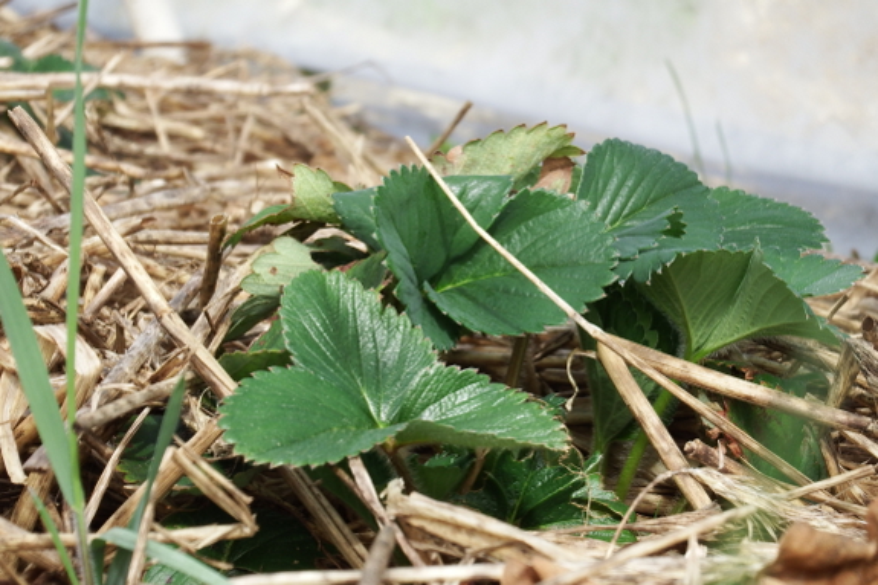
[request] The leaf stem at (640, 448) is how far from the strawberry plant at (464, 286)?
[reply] Approx. 8.0cm.
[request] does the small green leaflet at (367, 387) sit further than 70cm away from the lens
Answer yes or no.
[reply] No.
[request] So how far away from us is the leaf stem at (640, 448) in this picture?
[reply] Approx. 41.0cm.
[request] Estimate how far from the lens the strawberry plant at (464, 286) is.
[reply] Approx. 41.8cm.
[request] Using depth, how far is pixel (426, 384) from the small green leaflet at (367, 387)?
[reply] Approx. 1.8cm.
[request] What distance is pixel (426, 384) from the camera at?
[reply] Approx. 37.5cm.
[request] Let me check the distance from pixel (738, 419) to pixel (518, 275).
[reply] Approx. 8.8cm.
